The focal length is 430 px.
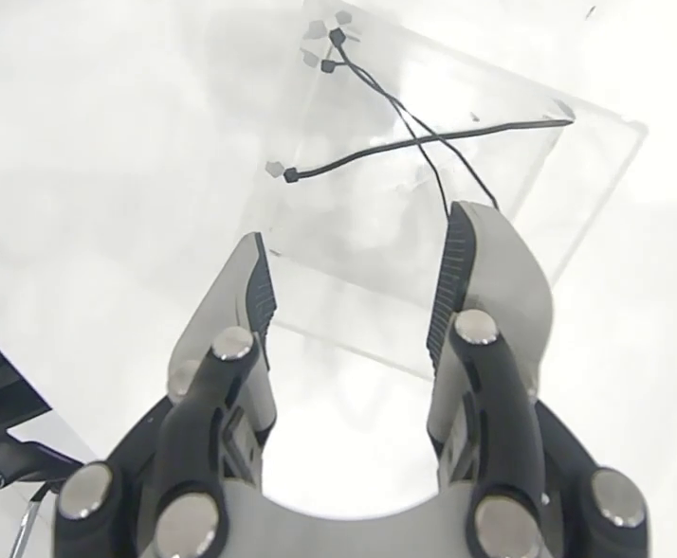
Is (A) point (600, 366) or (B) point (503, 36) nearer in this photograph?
(B) point (503, 36)

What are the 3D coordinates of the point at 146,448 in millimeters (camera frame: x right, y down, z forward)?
(-35, 30, 83)

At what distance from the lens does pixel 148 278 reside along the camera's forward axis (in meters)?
0.185

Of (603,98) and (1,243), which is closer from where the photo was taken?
(603,98)

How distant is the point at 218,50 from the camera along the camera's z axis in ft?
0.471

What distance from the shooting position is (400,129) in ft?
0.487

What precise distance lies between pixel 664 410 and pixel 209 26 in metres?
0.242

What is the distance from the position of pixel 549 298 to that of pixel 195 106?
0.445ft

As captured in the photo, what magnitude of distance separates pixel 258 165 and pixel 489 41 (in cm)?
9.4

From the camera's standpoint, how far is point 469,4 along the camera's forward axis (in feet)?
0.422

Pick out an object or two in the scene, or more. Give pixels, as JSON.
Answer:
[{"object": "clear plastic tray", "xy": [590, 190]}]

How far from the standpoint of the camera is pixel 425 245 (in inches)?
6.56

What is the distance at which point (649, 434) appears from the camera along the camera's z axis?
0.632ft

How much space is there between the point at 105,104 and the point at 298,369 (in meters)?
0.134

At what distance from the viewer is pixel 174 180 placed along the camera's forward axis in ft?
0.543

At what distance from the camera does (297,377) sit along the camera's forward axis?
0.199m

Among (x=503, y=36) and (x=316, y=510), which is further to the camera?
(x=316, y=510)

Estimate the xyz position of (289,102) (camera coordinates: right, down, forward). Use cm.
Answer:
(-1.8, -6.5, 14.9)
